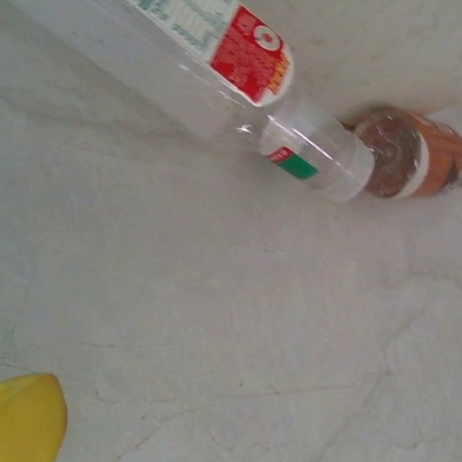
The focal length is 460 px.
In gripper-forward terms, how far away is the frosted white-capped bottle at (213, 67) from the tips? 144 mm
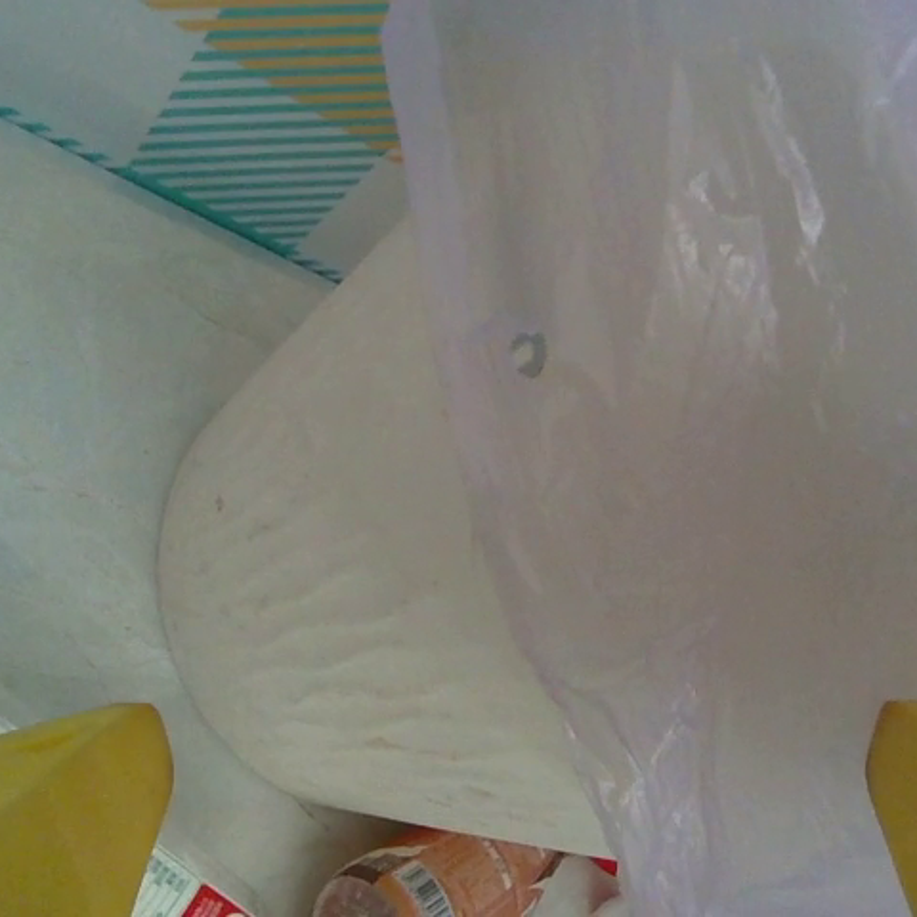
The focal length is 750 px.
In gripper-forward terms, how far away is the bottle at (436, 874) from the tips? 120 mm
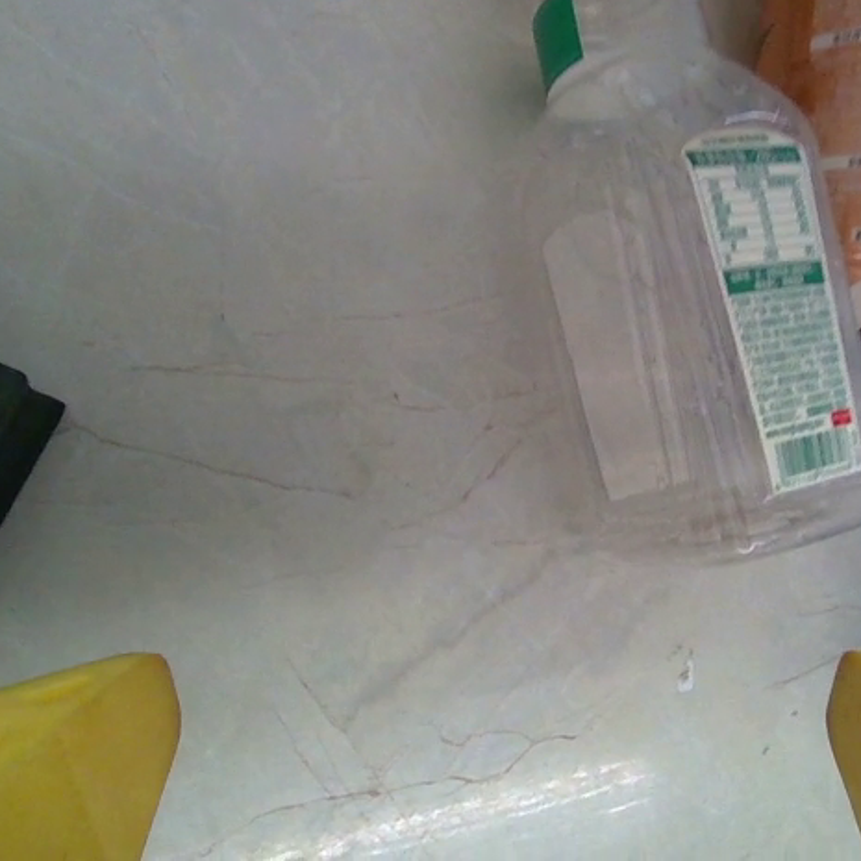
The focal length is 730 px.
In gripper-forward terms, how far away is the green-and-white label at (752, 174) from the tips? 85 mm
